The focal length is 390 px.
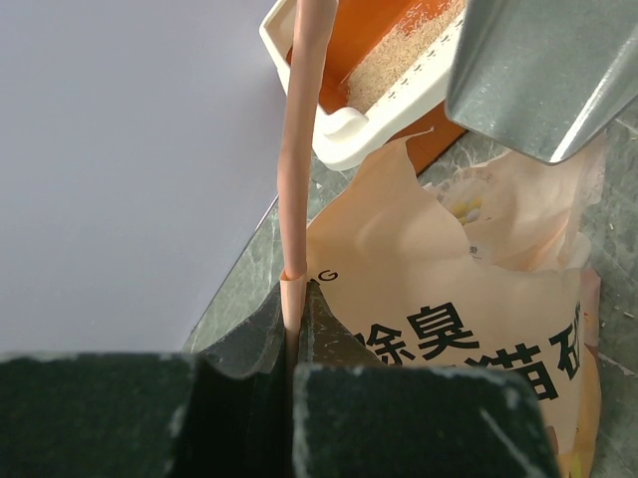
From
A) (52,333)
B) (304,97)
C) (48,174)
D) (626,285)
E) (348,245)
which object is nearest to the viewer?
(304,97)

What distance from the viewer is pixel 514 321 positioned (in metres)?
0.148

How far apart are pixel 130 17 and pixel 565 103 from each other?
56.9cm

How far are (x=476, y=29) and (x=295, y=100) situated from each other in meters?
0.113

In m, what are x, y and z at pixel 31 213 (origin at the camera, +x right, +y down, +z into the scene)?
(-0.413, -0.040, 0.557)

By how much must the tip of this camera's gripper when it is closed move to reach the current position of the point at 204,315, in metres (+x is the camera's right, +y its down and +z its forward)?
(-0.199, 0.116, 0.558)

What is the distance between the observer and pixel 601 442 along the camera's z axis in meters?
0.238

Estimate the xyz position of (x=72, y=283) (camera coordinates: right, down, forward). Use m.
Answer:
(-0.393, 0.067, 0.619)

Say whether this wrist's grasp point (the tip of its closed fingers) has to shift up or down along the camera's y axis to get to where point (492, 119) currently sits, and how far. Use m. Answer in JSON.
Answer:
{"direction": "up", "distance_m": 0.070}

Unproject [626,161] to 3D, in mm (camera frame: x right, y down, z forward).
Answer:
(236, -61, 294)

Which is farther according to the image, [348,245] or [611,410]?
[611,410]

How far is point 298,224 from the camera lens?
0.095 meters

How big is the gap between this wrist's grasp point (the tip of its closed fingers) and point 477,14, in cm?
12.7

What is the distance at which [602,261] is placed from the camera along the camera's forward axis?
10.97 inches

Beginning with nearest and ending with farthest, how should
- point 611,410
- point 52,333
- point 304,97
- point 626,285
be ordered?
point 304,97
point 611,410
point 626,285
point 52,333

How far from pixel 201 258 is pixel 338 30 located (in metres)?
0.451

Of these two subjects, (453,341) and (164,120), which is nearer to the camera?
(453,341)

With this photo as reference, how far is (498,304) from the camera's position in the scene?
0.146 meters

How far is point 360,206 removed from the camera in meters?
0.133

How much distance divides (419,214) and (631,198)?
24.7 centimetres

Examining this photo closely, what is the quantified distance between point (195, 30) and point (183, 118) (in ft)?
0.415

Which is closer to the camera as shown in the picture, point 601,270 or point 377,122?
point 601,270

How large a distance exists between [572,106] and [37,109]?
61.0 centimetres

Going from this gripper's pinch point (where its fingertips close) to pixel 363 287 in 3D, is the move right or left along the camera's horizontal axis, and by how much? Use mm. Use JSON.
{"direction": "right", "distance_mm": 22}

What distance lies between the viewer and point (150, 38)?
0.543m

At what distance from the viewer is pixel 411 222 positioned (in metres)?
0.132

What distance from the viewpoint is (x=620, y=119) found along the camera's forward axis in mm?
311
